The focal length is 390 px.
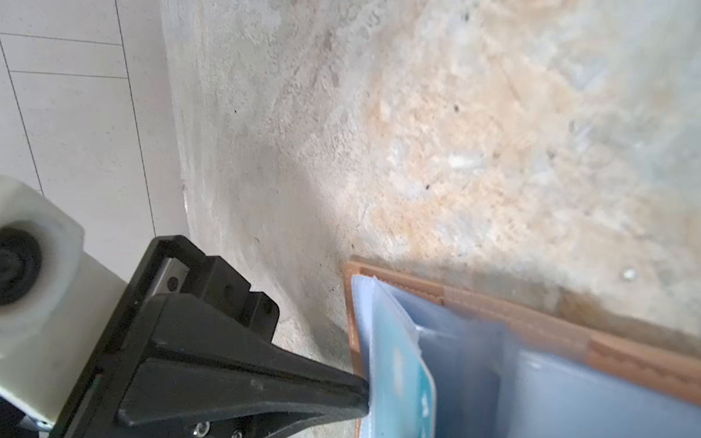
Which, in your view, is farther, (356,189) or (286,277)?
(286,277)

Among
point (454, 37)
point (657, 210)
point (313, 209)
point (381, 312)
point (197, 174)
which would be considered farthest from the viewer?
point (197, 174)

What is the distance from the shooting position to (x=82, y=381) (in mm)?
146

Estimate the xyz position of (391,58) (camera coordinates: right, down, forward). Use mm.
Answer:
(12, -43, 118)

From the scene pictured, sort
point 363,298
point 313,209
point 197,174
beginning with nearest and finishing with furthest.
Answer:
point 363,298, point 313,209, point 197,174

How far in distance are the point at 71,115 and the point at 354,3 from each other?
1.894 feet

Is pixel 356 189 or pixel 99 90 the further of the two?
pixel 99 90

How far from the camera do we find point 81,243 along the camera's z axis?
123 millimetres

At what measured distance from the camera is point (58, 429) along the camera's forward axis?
0.138m

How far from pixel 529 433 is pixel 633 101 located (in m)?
0.063

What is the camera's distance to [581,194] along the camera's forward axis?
69mm

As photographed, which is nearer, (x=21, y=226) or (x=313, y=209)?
(x=21, y=226)

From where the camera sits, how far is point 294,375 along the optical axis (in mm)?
133

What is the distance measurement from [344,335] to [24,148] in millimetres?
587

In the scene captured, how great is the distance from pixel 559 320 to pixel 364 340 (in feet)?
0.259

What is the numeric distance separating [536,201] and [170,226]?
0.666m

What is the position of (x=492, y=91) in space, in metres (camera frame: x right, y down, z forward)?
(0.032, -0.026, 0.086)

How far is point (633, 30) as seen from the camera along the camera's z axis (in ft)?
0.199

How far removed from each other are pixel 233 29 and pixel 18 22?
43.2 cm

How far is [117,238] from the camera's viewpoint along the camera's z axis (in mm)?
640

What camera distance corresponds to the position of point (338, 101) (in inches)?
5.91

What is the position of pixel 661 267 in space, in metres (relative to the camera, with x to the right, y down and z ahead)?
(0.051, 0.007, 0.058)

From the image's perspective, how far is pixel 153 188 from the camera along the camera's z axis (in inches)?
25.12
